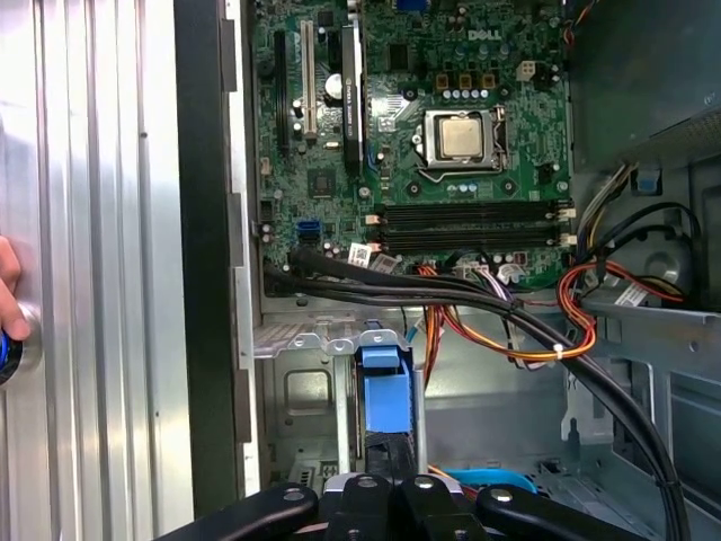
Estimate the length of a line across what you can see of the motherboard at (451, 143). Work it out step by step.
Real span ≈ 24.2 cm
Edges: (259, 143), (567, 143)
Apparent span = 567 - 259 = 308 px
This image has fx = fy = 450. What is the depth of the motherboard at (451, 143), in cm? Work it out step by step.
Depth = focal length × real span / apparent span = 450 × 24.2 / 308 = 35.4 cm
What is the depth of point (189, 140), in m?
0.185
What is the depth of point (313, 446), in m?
0.354
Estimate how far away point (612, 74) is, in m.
0.305
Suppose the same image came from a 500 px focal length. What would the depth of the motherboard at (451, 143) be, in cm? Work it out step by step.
Depth = focal length × real span / apparent span = 500 × 24.2 / 308 = 39.3 cm
